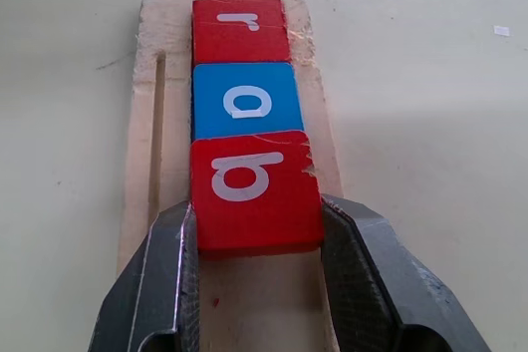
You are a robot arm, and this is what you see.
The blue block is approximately 0.029 m in width.
